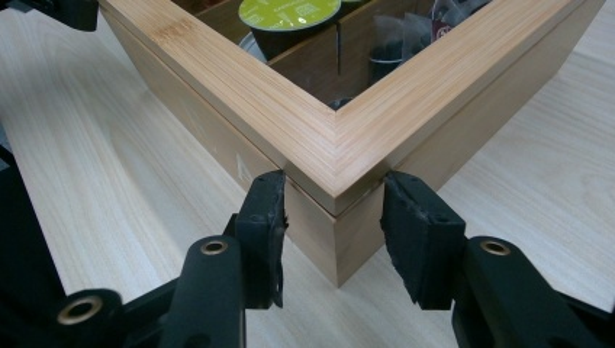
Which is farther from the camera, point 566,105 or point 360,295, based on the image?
point 566,105

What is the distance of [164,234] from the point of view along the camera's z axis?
185mm

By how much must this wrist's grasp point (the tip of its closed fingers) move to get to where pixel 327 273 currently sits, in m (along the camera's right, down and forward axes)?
(0.001, 0.042, 0.041)

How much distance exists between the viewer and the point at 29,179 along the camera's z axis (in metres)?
0.220

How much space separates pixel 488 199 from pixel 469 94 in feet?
0.314

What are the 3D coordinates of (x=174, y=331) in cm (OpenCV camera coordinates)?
(-2.0, 2.4, 4.8)

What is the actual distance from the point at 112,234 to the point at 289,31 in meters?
0.155

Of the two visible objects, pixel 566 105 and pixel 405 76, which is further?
pixel 566 105

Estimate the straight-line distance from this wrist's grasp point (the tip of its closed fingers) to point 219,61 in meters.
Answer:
0.064

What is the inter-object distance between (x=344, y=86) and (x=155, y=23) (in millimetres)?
107

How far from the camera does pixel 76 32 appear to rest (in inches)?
13.38

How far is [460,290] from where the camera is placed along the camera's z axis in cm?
7.0

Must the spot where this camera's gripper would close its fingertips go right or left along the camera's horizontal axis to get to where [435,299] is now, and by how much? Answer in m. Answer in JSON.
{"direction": "right", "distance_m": 0.022}

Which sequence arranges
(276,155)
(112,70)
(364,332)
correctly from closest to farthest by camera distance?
(276,155) < (364,332) < (112,70)

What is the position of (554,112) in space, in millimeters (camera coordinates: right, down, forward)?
(167, -41, 211)

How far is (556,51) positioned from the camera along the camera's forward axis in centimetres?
18.1

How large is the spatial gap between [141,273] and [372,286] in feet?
0.407

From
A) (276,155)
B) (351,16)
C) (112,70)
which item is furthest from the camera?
(112,70)

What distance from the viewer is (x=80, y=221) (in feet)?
0.642

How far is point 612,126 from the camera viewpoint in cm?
19.9

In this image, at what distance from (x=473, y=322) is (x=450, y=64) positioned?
90mm

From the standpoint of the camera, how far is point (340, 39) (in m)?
0.169

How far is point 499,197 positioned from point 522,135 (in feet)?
0.178

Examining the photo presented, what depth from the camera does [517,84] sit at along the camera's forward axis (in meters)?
0.162

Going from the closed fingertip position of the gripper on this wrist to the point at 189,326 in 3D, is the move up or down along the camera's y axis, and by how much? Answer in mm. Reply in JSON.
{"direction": "down", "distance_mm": 18}

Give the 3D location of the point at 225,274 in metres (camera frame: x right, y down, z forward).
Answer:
(-0.016, 0.019, 0.060)

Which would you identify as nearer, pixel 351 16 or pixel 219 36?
pixel 219 36
